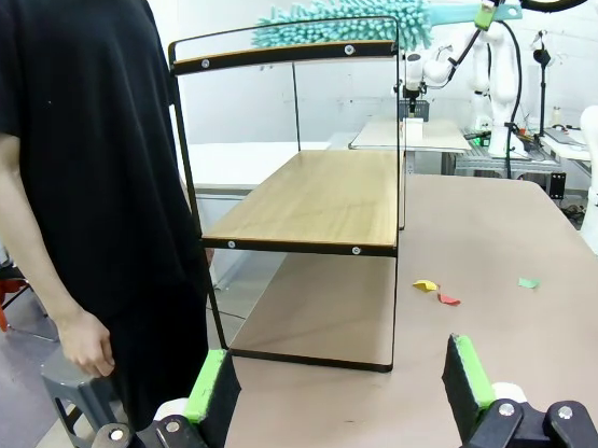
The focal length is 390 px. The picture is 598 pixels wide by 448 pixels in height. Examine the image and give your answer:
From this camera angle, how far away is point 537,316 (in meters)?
0.46

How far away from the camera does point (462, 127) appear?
9.945 ft

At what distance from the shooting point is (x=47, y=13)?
415mm

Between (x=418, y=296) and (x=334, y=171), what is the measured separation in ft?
0.73

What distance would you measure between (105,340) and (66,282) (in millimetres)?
118

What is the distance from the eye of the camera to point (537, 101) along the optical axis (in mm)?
2696

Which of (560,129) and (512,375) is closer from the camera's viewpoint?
(512,375)

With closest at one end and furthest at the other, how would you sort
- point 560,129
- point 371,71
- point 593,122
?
point 593,122 → point 560,129 → point 371,71

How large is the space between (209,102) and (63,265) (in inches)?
71.90

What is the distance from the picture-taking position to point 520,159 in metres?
1.88

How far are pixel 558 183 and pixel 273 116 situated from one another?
2221mm

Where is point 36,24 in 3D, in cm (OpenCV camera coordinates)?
(-36.7, -28.2, 40.1)

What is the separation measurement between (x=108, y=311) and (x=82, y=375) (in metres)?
0.62

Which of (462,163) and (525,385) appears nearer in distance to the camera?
(525,385)

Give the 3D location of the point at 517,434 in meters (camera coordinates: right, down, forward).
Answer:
(0.057, 0.055, 0.079)

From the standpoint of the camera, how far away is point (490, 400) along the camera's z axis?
0.09 meters

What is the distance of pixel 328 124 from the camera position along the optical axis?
355.1cm

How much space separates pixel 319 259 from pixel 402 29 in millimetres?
398

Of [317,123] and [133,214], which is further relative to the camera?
[317,123]

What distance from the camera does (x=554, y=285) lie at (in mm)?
519

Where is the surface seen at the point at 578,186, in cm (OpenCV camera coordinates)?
(298.3, -44.7, 341.2)

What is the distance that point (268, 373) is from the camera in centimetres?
42.2

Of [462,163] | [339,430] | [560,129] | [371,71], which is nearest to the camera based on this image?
[339,430]
